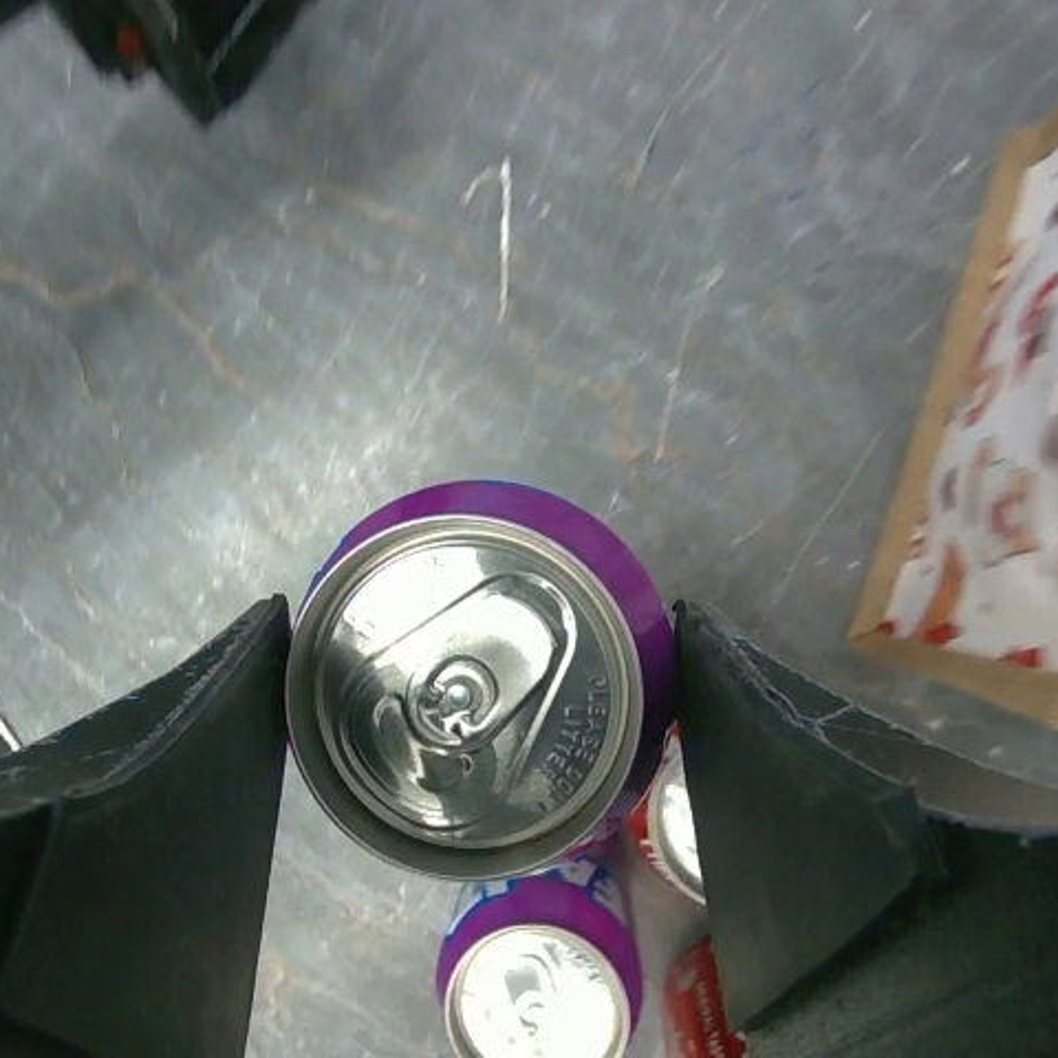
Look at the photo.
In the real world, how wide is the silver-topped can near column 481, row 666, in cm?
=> About 5.9 centimeters across.
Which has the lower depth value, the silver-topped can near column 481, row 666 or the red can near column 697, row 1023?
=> That would be the silver-topped can.
